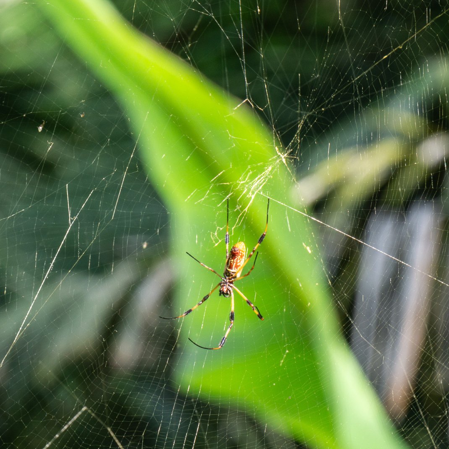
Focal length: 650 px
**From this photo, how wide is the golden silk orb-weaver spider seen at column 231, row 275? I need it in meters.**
Roughly 0.047 m.

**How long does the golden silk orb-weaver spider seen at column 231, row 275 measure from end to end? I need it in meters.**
Roughly 0.075 m.

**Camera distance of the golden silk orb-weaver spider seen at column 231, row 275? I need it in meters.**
Roughly 0.306 m.

